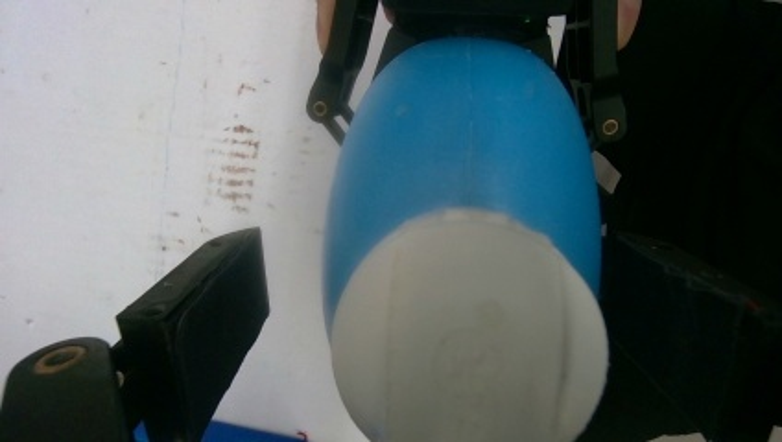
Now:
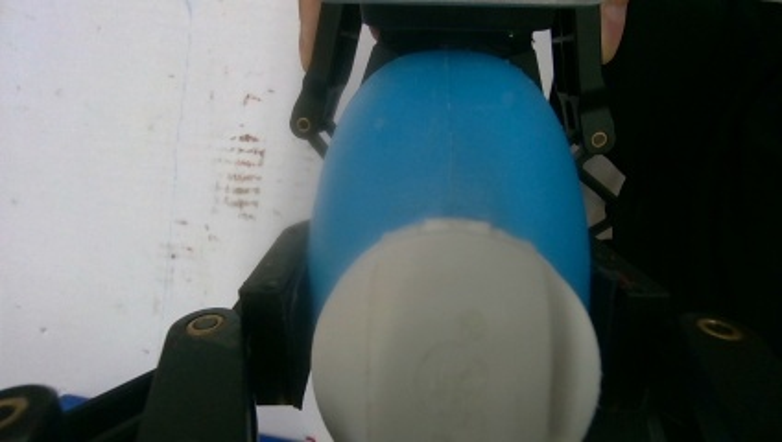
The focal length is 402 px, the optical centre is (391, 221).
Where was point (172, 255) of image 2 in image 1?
[163, 247]
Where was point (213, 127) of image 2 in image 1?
[206, 117]
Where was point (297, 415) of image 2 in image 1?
[286, 407]
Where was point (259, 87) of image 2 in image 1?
[254, 77]
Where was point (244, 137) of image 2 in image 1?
[238, 128]
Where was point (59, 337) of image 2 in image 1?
[46, 329]
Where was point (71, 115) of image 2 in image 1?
[58, 101]
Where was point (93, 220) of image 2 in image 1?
[81, 209]
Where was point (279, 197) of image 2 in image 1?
[273, 190]
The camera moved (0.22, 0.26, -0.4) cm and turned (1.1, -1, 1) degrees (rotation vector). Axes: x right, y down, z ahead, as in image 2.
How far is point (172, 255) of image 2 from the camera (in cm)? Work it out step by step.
In image 1: (163, 247)
Lens distortion: small
Without the rotation = (163, 247) rotated by (-1.1, 1, -1) degrees = (172, 258)
Disparity in y = 258 - 255 = 3 px, too small to triangulate
Estimated depth ≈ 35.4 cm
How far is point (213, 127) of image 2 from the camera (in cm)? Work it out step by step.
In image 1: (206, 117)
Lens distortion: small
Without the rotation = (206, 117) rotated by (-1.1, 1, -1) degrees = (214, 129)
Disparity in y = 129 - 127 = 2 px, too small to triangulate
Estimated depth ≈ 34.0 cm
